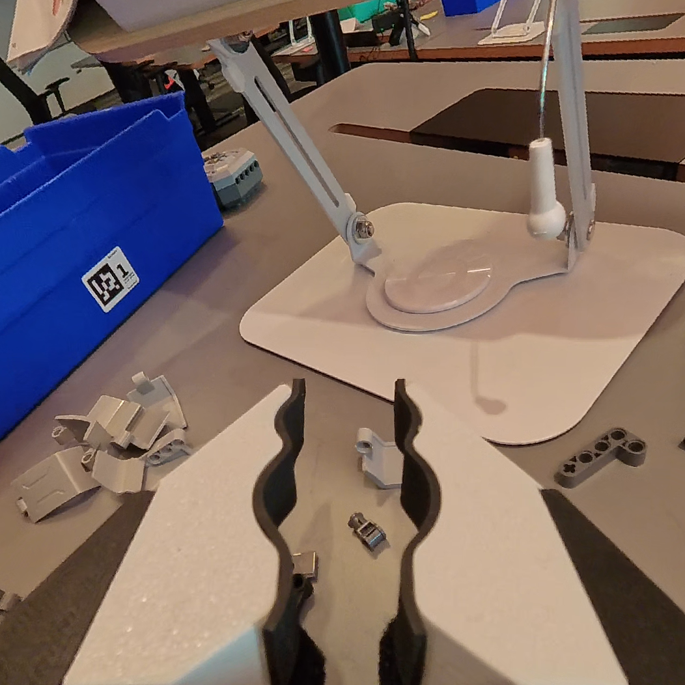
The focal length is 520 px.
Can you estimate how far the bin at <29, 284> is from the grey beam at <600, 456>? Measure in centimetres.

33.4 centimeters.

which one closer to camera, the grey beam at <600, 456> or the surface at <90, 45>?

The grey beam at <600, 456>.

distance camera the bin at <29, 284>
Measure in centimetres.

33.9 centimeters.

